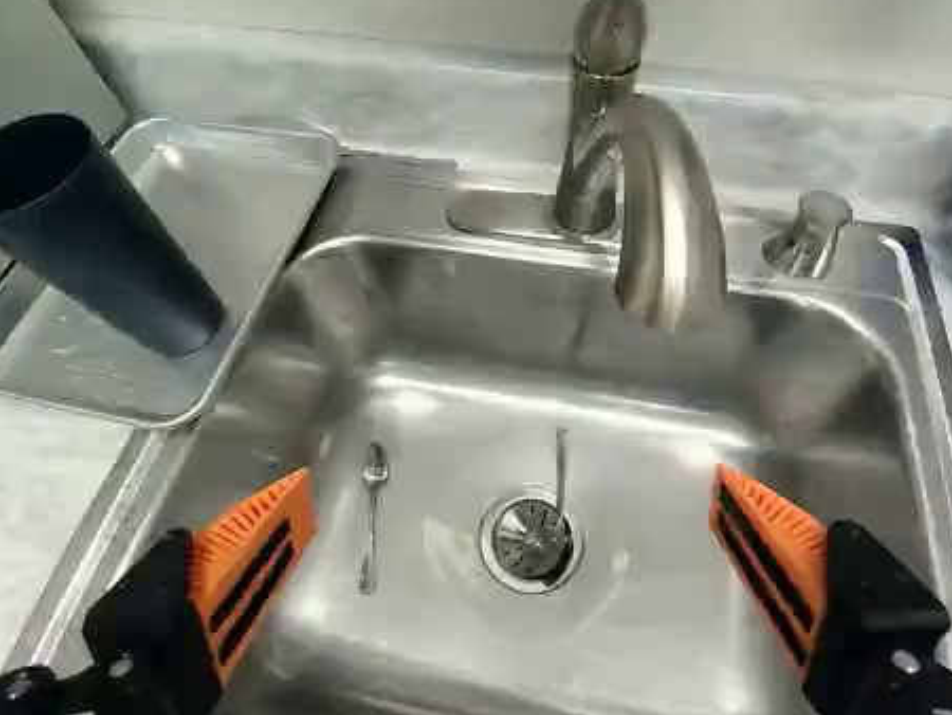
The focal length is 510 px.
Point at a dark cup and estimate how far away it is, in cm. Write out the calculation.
Pixel: (100, 237)
Opposite edges: (58, 288), (131, 182)
Size in pixels = √((131 - 58)² + (288 - 182)²) = 129 px
Actual size ≈ 8.4 cm
Distance = focal length · actual size / size in pixels = 510 · 8.4 / 129 = 33.2 cm
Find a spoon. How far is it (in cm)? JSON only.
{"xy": [369, 521], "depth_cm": 56.0}
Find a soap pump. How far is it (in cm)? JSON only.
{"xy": [807, 233], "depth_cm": 41.9}
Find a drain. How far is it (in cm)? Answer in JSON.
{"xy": [529, 546], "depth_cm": 55.4}
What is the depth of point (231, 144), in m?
0.533
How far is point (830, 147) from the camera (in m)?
0.449
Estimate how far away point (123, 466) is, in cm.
37.7
